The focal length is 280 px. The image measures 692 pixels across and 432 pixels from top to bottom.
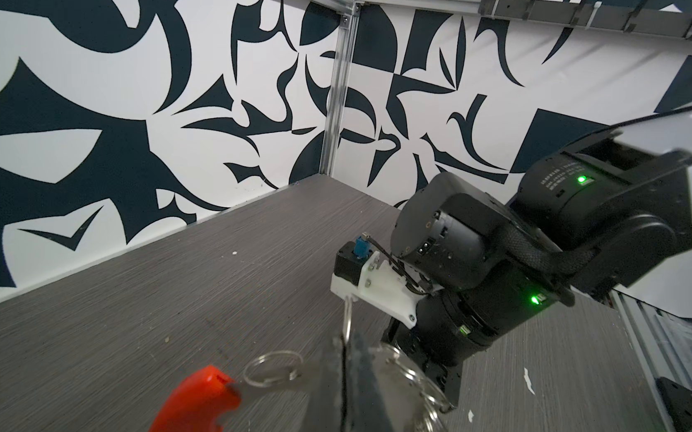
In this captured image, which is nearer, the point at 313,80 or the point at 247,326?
the point at 247,326

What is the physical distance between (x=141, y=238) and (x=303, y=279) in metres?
0.29

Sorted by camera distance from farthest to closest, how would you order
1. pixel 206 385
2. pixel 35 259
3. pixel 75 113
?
pixel 35 259
pixel 75 113
pixel 206 385

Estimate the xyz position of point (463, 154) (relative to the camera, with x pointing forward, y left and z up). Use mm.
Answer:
(659, -281, 140)

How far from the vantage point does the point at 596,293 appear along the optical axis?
18.2 cm

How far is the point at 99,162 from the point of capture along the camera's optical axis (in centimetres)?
38.5

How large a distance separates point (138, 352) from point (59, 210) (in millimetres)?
223

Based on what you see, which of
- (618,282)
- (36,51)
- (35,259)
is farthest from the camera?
(35,259)

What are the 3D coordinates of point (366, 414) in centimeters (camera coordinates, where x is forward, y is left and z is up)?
(6.4, -0.4, -4.0)

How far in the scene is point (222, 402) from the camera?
102mm

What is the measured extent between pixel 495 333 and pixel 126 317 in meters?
0.40

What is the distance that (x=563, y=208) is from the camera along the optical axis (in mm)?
184

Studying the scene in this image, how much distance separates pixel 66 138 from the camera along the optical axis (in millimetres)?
346

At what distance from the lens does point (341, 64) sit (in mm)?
728

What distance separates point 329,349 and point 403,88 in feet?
2.30

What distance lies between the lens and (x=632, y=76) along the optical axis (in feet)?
1.55

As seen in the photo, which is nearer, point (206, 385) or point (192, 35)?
point (206, 385)

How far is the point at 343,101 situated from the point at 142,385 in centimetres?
70.6

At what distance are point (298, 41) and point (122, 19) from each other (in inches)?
13.54

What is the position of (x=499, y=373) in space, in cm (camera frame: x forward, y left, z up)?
(38.5, -20.2, -19.1)

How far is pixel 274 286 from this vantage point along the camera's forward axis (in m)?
0.43

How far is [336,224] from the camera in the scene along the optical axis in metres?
0.61

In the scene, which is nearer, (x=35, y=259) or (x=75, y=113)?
(x=75, y=113)
